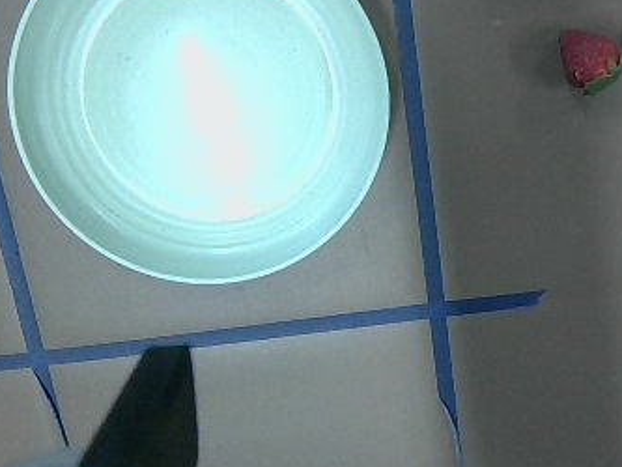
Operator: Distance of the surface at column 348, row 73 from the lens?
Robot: ~45.5cm
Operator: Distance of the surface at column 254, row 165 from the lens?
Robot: ~48.3cm
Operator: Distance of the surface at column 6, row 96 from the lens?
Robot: ~48.7cm
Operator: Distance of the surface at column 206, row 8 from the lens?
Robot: ~45.5cm
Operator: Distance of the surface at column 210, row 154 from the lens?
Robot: ~48.3cm
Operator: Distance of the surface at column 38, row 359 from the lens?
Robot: ~54.4cm
